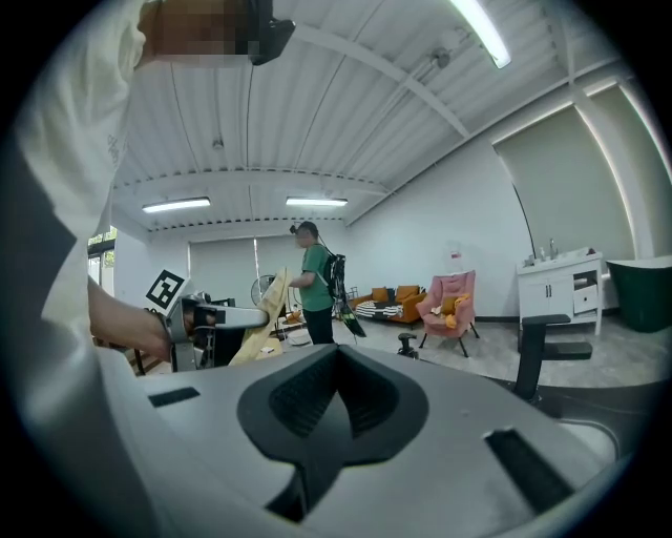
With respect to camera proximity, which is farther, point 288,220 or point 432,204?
point 288,220

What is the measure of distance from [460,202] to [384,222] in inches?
70.41

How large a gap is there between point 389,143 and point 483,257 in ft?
7.407

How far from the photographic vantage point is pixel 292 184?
7.911ft

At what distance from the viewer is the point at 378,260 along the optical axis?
3988mm

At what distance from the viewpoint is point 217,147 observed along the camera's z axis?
1436 millimetres

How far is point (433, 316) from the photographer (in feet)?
5.635

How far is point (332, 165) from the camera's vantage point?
2410 millimetres

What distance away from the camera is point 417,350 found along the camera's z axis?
5.872 feet

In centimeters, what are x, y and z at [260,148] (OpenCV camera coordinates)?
(-101.5, -156.0, 172.5)

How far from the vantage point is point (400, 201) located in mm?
3170

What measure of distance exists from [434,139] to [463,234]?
1625 mm

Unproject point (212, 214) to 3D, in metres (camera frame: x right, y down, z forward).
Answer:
(-2.831, -1.137, 2.984)

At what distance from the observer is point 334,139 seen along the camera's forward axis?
1842 mm

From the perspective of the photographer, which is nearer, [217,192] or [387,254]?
[217,192]

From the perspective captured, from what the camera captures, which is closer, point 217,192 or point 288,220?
point 217,192

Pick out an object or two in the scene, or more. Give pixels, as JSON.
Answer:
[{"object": "white vanity cabinet", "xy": [557, 290]}]

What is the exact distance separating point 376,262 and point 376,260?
0.181 ft
